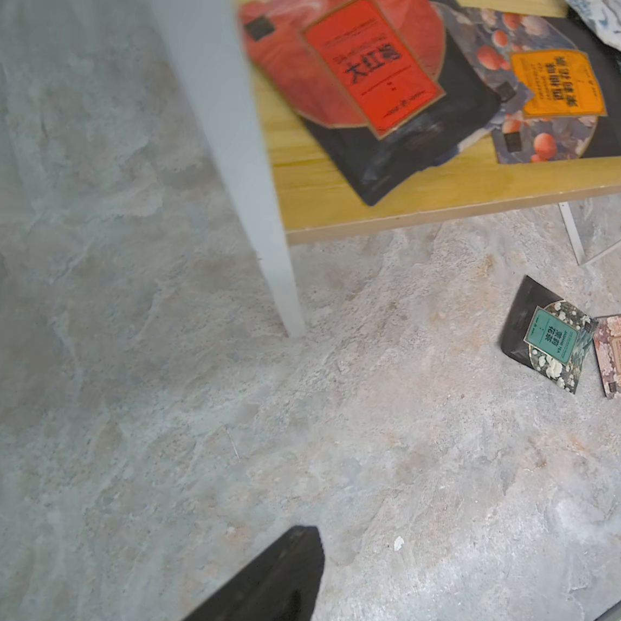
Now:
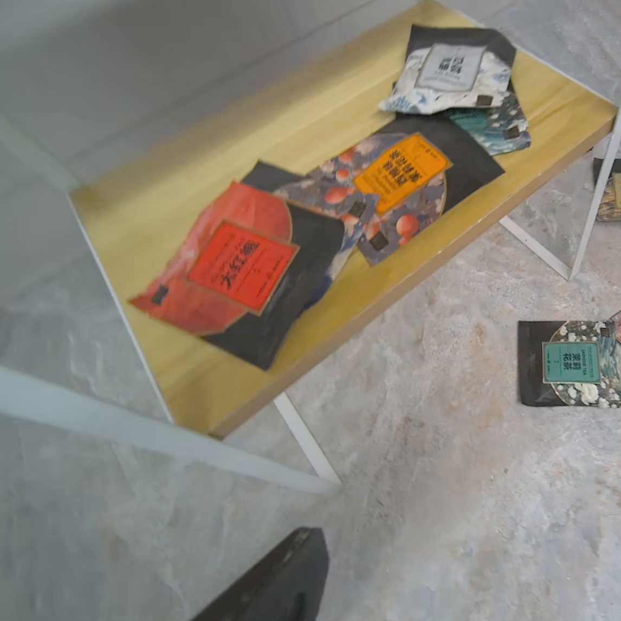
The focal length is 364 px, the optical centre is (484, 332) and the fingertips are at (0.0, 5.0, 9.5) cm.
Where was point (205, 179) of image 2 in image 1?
out of view
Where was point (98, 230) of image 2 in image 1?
out of view
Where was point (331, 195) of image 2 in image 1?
[485, 54]
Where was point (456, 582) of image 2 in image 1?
[384, 466]
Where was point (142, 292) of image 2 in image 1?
[235, 5]
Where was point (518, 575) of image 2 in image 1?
[438, 483]
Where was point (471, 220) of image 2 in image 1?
[597, 180]
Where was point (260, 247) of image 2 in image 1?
[402, 61]
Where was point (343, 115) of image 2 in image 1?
out of view
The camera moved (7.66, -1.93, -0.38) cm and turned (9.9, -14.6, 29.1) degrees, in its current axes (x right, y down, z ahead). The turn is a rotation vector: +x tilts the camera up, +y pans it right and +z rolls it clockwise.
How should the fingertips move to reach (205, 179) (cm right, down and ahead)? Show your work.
In image 1: out of view, so can't triangulate
Estimated depth ≈ 21.2 cm
Right of the camera ≈ -16.3 cm
Down from the camera ≈ -8.4 cm
From the fingertips = (right, down, depth) - fingertips = (-16.3, -8.4, 21.2) - (0.0, 5.0, 9.5) = (-16.3, -13.4, 11.7) cm
Is that point where the fingertips would close? no
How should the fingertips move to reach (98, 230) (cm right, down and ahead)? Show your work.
In image 1: out of view, so can't triangulate
Estimated depth ≈ 20.2 cm
Right of the camera ≈ -21.5 cm
Down from the camera ≈ -5.4 cm
From the fingertips = (right, down, depth) - fingertips = (-21.5, -5.4, 20.2) - (0.0, 5.0, 9.5) = (-21.5, -10.4, 10.7) cm
Is that point where the fingertips would close? no
